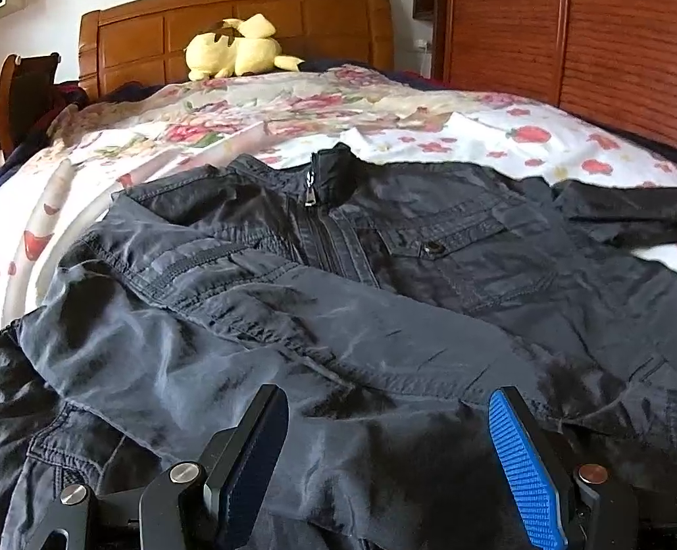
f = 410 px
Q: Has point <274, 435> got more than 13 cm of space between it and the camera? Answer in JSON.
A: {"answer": false}
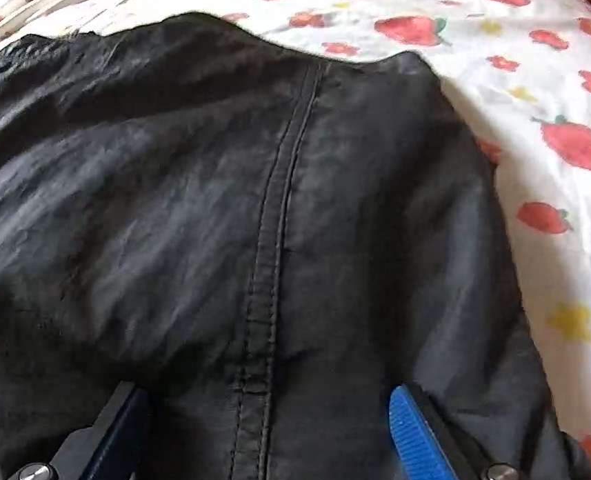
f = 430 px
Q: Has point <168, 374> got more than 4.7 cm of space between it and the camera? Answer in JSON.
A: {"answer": true}
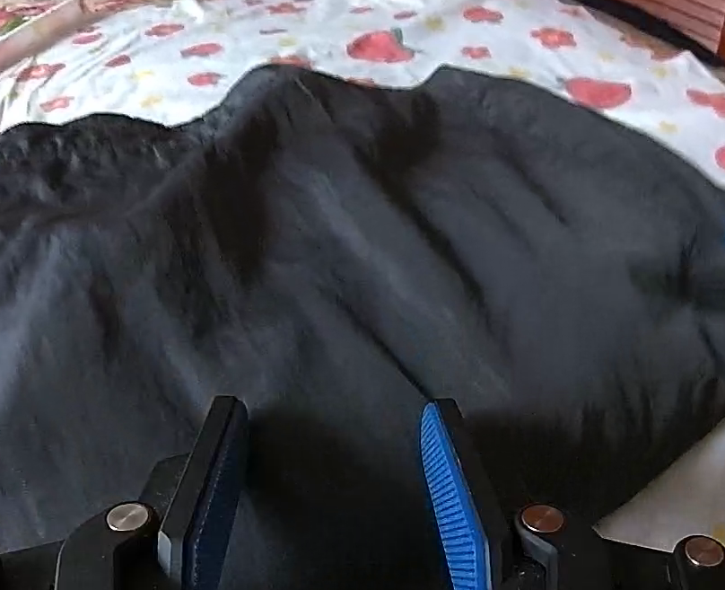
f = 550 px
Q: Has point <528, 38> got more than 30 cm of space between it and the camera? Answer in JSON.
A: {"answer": true}
